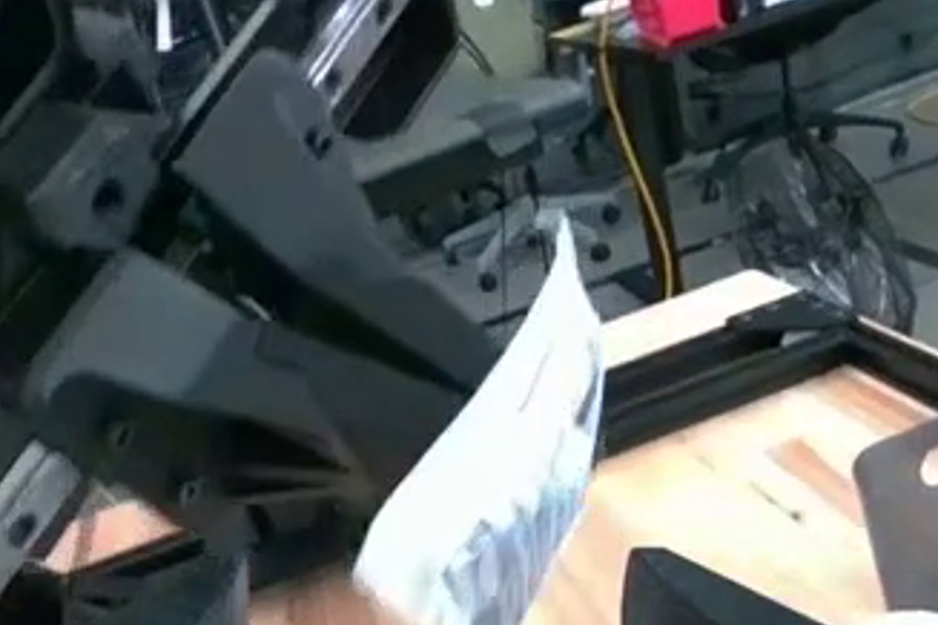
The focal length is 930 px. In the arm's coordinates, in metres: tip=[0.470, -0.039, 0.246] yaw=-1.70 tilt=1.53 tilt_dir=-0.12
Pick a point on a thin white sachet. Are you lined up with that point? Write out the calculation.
Thin white sachet: pixel (480, 511)
Where the gripper would land if it went straight down: (452, 581)
Offset right in the picture ≈ 0.005 m
Offset up in the picture ≈ 0.005 m
Picture right, in the arm's axes = (cos(yaw), sin(yaw)) = (cos(-1.70), sin(-1.70)) = (-0.129, -0.992)
Picture up, in the arm's axes = (-sin(yaw), cos(yaw)) = (0.992, -0.129)
Move = offset right × picture right + offset up × picture up = 0.005 × (-0.129, -0.992) + 0.005 × (0.992, -0.129) = (0.004, -0.006) m
New position = tip + move = (0.470, -0.039) + (0.004, -0.006) = (0.474, -0.045) m
Distance to move = √(0.004² + (-0.006)²) = 0.007 m
Lined up (within 0.02 m)? 0.007 < 0.02, so yes
